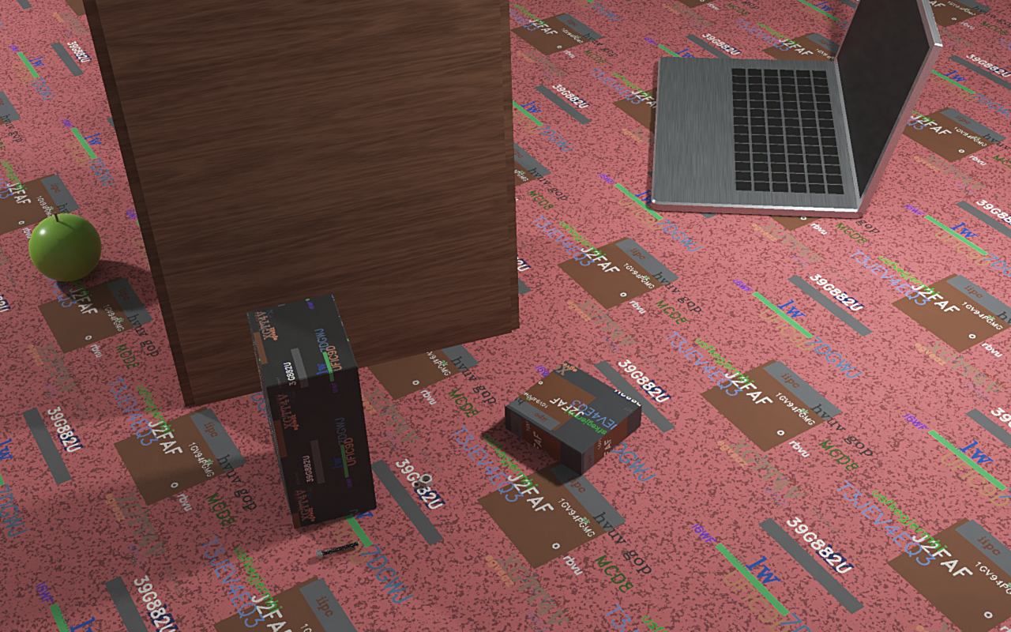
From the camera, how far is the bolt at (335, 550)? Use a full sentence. The distance from the camera to the bolt at (335, 550) comes out to 40.3 inches.
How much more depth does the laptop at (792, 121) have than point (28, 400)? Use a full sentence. Along the optical axis, the laptop at (792, 121) is offset behind point (28, 400) by 12.0 inches.
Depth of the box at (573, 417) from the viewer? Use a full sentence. From the lens, the box at (573, 417) is about 43.4 inches away.
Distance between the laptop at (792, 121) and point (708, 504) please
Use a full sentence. As the crow flies, the laptop at (792, 121) to point (708, 504) is 23.2 inches.
